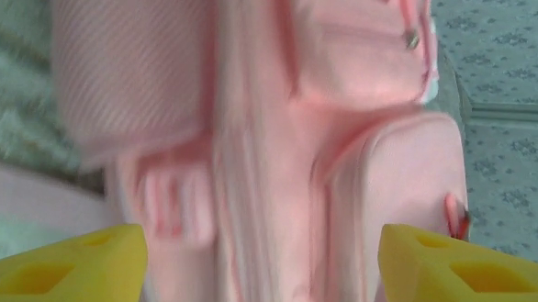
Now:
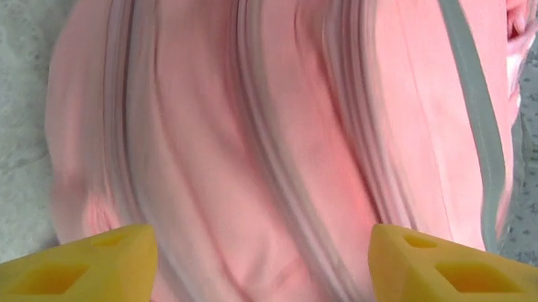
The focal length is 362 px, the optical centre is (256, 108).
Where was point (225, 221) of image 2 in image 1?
out of view
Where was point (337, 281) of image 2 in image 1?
out of view
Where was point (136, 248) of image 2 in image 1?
on the gripper
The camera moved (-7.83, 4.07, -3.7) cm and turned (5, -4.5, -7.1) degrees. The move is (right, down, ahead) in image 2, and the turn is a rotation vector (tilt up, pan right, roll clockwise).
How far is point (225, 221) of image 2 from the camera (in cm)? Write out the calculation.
Same point in image 1: out of view, so can't triangulate
Estimated depth ≈ 13.6 cm
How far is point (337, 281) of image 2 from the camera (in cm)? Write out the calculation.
Same point in image 1: out of view, so can't triangulate
Estimated depth ≈ 13.8 cm
